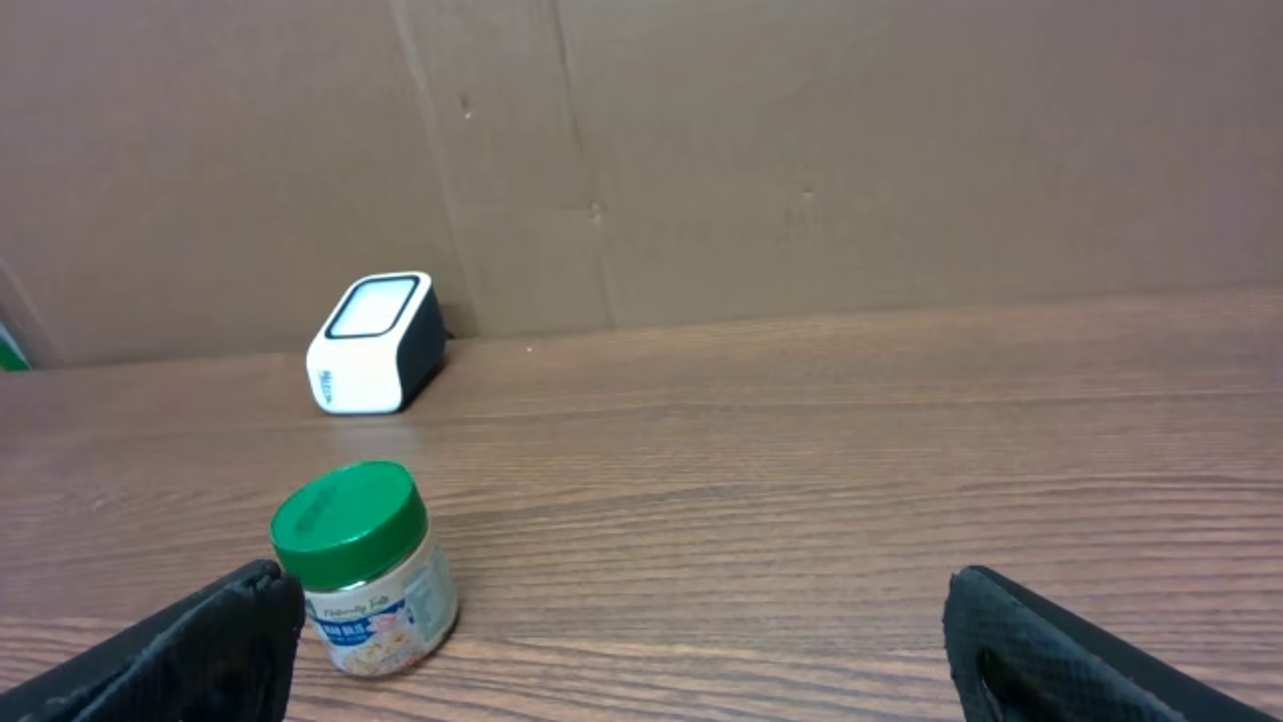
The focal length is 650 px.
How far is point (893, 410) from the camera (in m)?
0.45
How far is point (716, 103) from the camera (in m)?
0.55
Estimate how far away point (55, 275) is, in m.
0.79
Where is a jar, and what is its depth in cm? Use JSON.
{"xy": [353, 540], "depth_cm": 27.8}
